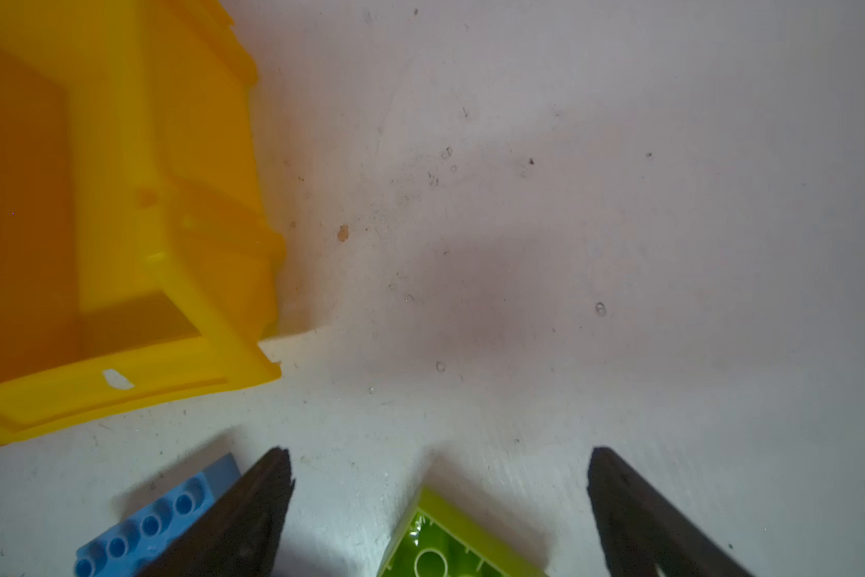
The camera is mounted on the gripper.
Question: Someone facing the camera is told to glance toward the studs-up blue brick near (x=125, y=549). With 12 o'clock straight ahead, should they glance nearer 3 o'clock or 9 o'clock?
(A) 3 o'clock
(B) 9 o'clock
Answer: A

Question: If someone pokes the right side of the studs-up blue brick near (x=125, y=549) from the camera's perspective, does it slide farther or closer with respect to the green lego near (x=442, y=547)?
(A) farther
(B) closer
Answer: A

